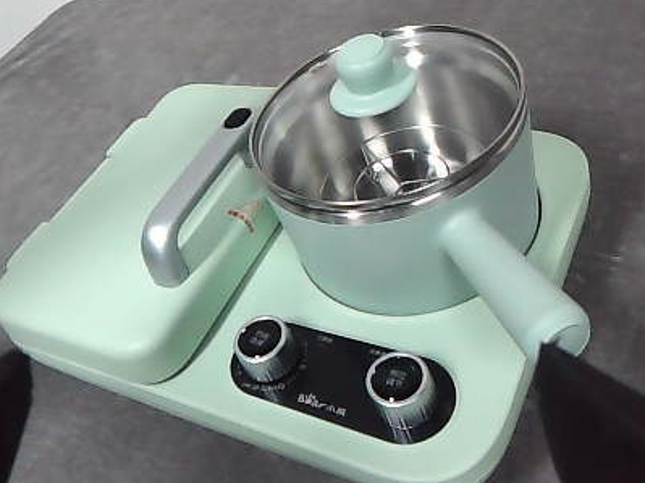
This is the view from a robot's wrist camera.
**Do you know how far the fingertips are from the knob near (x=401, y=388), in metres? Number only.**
0.257

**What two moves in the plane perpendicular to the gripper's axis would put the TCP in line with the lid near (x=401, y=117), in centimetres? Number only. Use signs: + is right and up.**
[6.7, -3.6]

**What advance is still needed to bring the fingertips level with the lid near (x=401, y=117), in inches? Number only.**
11.8

